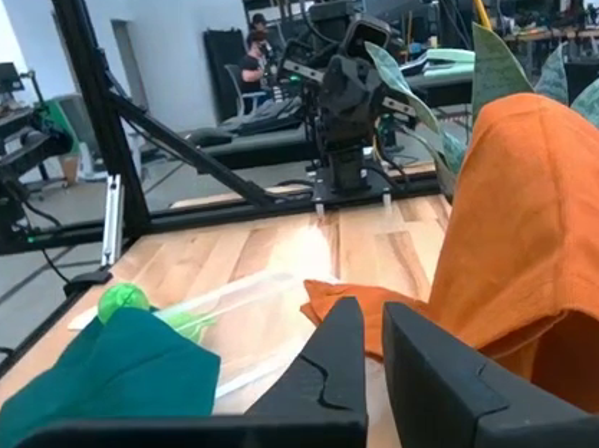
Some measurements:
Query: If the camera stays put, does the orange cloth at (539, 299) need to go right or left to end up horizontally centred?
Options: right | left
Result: left
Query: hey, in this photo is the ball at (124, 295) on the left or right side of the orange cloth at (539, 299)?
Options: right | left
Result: left
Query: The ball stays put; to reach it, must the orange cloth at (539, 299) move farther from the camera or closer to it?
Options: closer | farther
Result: farther
